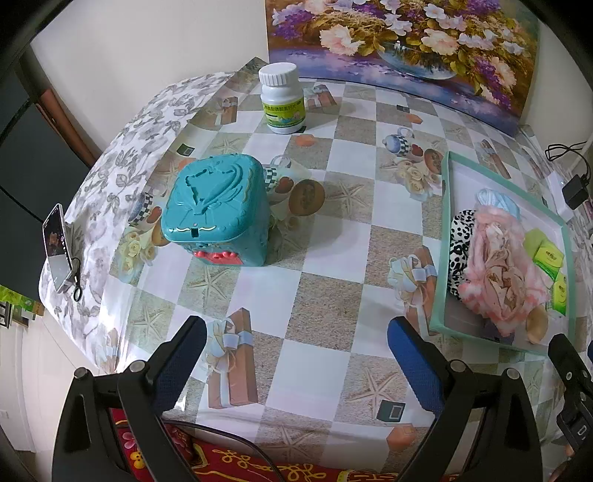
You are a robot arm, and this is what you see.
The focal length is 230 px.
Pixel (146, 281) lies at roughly 22.8 cm from the camera.
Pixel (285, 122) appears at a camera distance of 28.0 cm.
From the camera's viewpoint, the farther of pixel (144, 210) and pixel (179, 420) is pixel (144, 210).
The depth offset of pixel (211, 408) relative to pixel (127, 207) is -11.5 cm.
